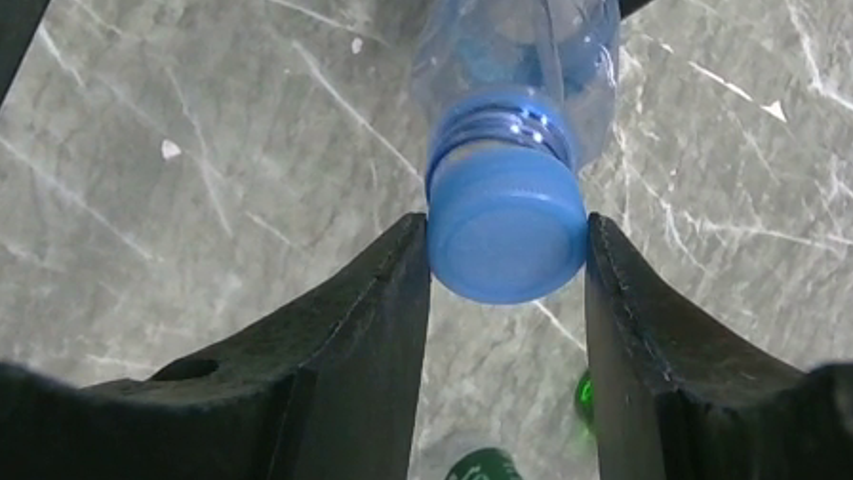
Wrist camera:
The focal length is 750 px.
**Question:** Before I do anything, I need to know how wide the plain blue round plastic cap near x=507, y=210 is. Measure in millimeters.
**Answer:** 29 millimeters.

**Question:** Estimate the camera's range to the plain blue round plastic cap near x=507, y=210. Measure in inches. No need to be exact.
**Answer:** 5 inches.

